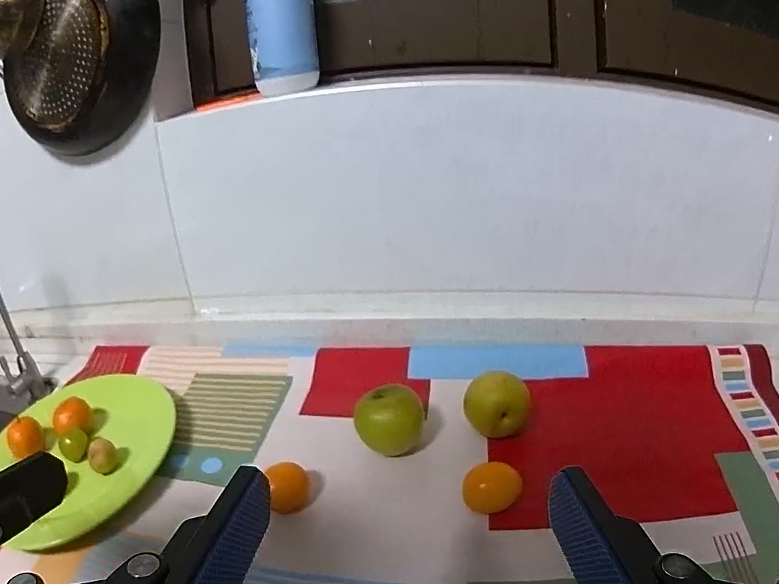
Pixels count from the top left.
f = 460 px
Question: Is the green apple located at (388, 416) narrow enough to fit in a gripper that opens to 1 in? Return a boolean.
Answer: false

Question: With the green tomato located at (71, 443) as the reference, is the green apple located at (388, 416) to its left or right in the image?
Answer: right

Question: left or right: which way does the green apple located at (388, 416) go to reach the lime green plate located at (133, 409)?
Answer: left

